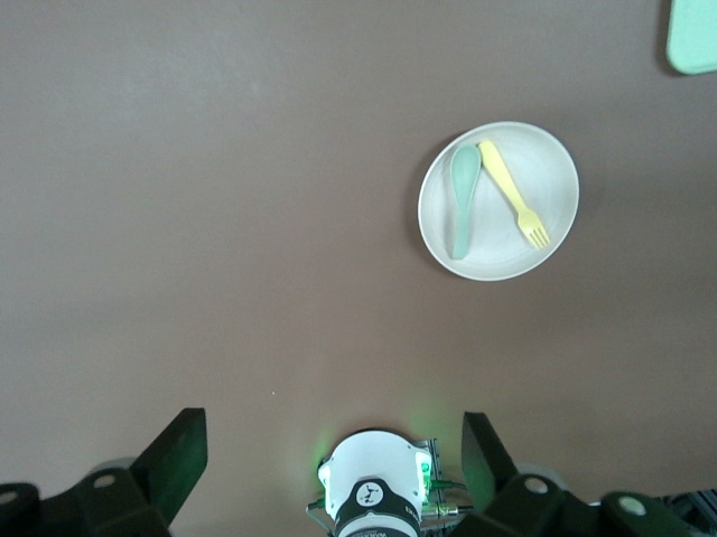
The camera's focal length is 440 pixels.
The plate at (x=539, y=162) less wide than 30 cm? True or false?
True
